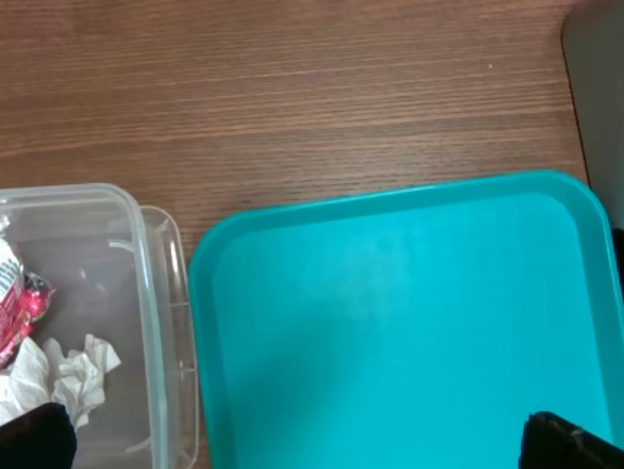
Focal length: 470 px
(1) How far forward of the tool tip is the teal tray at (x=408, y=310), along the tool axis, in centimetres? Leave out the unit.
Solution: 22.2
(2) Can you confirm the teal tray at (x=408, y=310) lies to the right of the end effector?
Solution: yes
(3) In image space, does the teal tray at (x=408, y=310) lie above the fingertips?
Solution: yes
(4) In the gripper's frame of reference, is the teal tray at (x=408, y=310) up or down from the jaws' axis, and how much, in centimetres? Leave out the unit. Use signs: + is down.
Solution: 11.0
